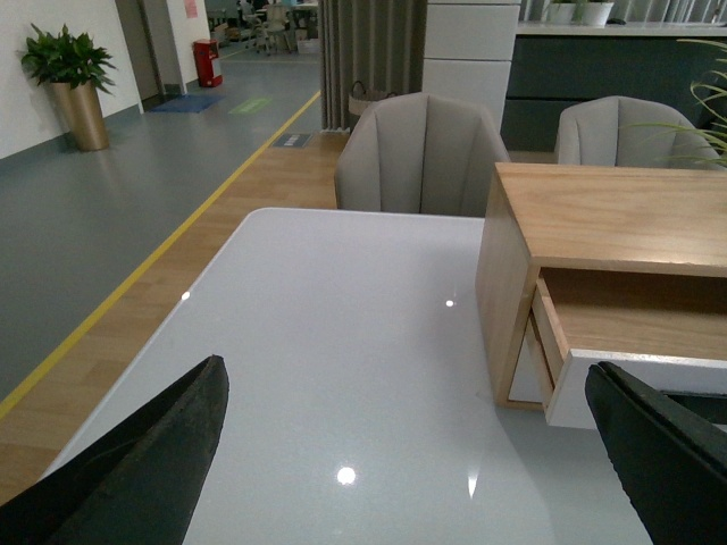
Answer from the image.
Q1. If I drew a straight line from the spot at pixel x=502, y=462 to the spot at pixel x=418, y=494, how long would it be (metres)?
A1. Roughly 0.099 metres

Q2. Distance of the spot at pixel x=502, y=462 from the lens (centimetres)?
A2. Roughly 47.7 centimetres

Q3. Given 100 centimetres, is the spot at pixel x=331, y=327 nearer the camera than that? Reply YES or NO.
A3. YES

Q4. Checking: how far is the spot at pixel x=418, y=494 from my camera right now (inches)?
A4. Roughly 17.6 inches

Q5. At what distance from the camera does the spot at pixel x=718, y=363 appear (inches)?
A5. Roughly 12.8 inches

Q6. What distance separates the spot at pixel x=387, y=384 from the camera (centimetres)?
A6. Roughly 57.0 centimetres

